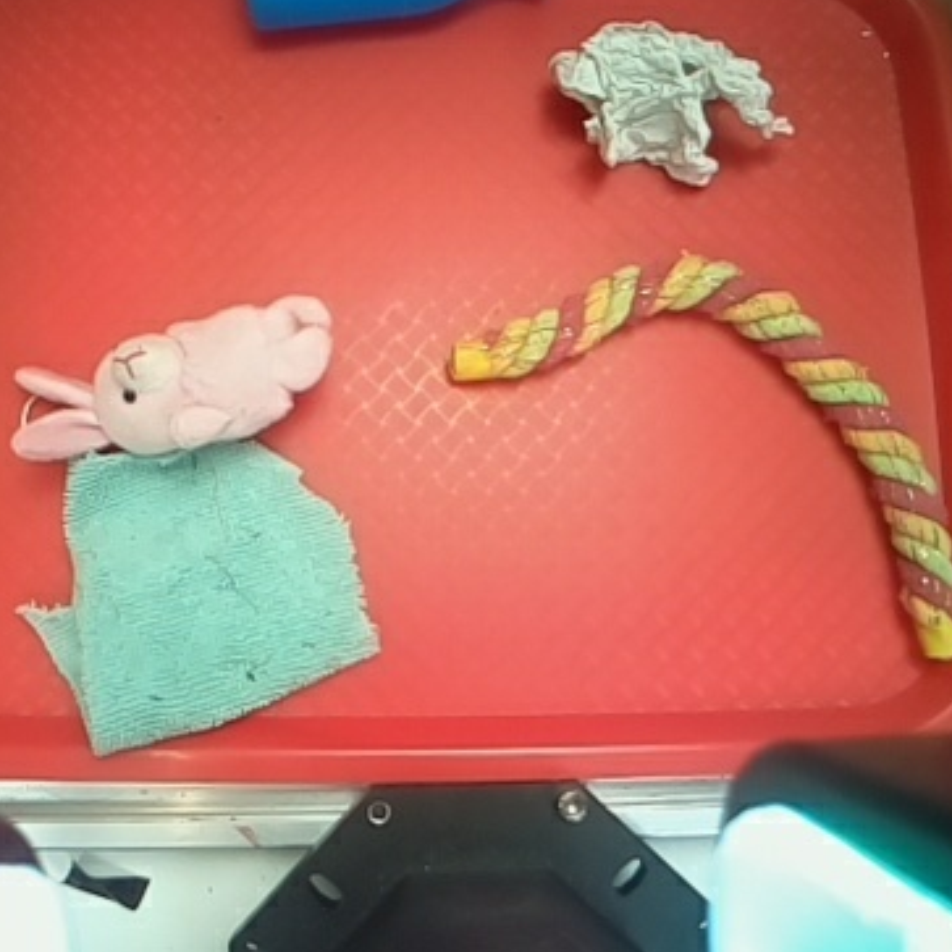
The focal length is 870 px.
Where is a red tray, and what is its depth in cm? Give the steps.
Position in the image: (630, 567)
Edge pixels: (391, 28), (398, 781)
Size in the image = sqrt((398 - 391)^2 + (781 - 28)^2) = 753 px
Actual size: about 25.9 cm
Distance = focal length * actual size / size in the image = 870 * 25.9 / 753 = 29.9 cm
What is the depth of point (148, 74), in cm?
30.1
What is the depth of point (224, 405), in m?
0.263
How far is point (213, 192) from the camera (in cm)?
29.5
